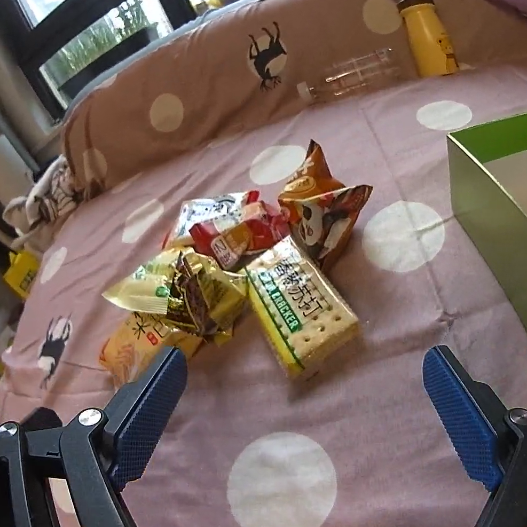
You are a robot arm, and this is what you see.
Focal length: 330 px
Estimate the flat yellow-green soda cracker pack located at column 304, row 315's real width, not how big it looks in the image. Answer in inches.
2.1 in

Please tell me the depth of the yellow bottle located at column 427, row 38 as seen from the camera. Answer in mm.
394 mm

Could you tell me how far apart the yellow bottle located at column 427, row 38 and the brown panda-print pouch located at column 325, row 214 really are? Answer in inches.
15.2 in

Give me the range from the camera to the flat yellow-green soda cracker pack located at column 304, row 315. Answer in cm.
21.0 cm

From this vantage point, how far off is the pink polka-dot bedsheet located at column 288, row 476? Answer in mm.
160 mm

